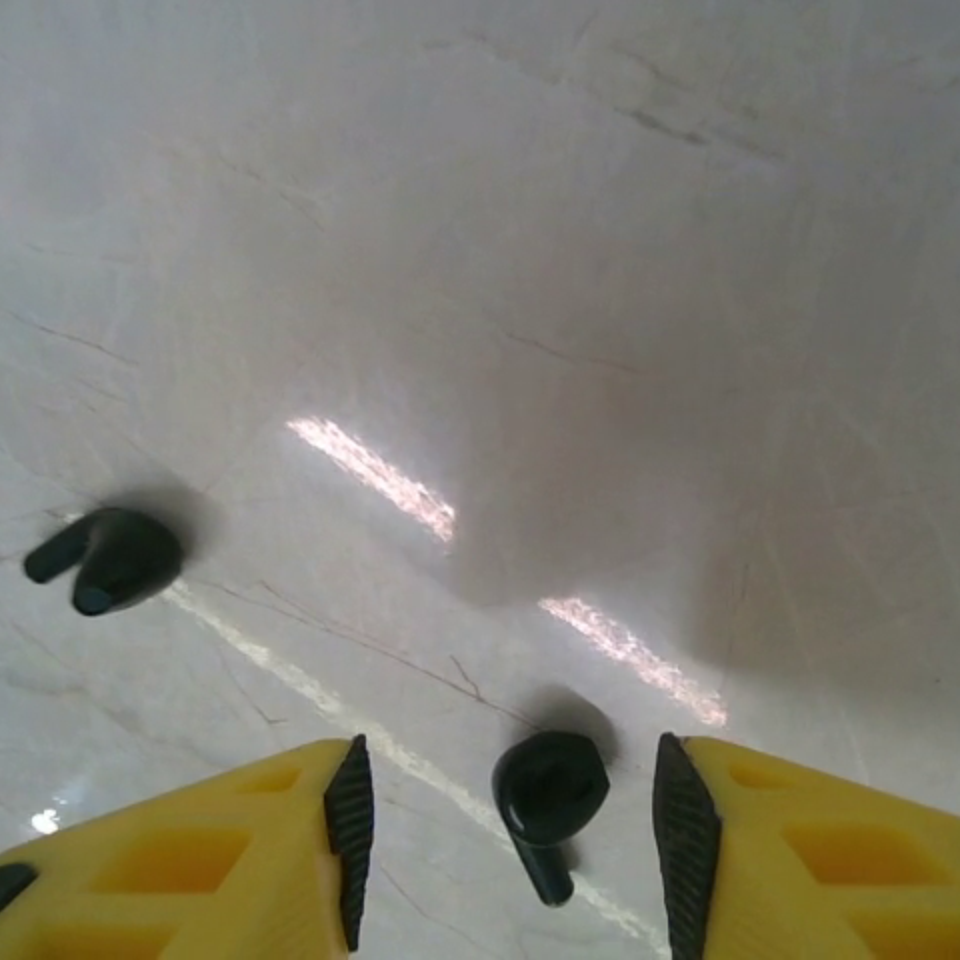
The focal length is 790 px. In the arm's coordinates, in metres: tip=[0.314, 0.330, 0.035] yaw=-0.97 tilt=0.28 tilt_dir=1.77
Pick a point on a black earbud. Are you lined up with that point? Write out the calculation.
Black earbud: pixel (551, 781)
Where the gripper would land: (548, 679)
Gap right in the image ≈ 0.002 m
Gap up in the image ≈ -0.013 m
Image right, in the arm's axes = (cos(yaw), sin(yaw)) = (cos(-0.97), sin(-0.97)) = (0.565, -0.825)
Image up, in the arm's axes = (-sin(yaw), cos(yaw)) = (0.825, 0.565)
Move = gap right × image right + gap up × image up = 0.002 × (0.565, -0.825) + (-0.013) × (0.825, 0.565) = (-0.010, -0.009) m
Goal = tip + move = (0.314, 0.330) + (-0.010, -0.009) = (0.304, 0.321) m
Length of the move = √((-0.010)² + (-0.009)²) = 0.013 m
Lined up (within 0.02 m)? 0.013 < 0.02, so yes
